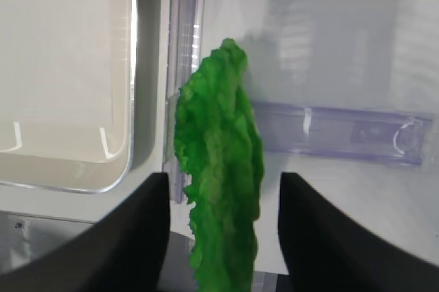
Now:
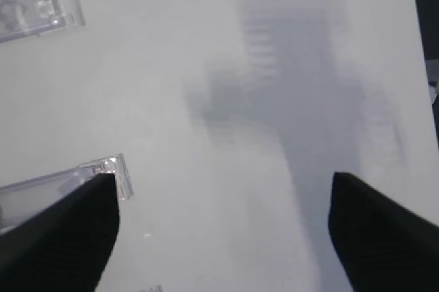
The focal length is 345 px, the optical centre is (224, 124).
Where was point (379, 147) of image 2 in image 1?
out of view
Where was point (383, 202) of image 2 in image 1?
on the gripper
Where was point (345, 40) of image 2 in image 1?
out of view
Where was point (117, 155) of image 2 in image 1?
out of view
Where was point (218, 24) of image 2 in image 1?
out of view
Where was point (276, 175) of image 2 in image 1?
out of view
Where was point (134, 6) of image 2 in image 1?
out of view
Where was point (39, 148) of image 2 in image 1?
out of view
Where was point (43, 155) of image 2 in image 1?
out of view
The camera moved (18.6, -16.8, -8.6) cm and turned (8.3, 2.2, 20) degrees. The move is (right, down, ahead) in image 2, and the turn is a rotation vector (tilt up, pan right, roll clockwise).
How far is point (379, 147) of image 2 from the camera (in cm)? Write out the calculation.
Match in image 1: out of view, so can't triangulate
Estimated depth ≈ 30.1 cm
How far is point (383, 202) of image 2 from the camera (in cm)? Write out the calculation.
Match in image 1: it moves with the camera, so can't triangulate
Estimated depth ≈ 9.5 cm
